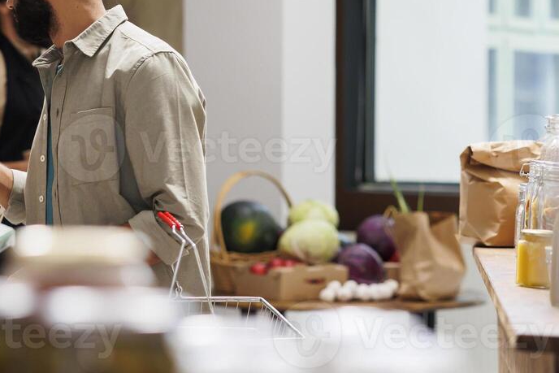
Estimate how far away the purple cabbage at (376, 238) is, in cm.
482.0
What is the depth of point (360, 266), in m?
4.578
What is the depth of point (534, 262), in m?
2.227
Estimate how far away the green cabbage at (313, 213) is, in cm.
470.3
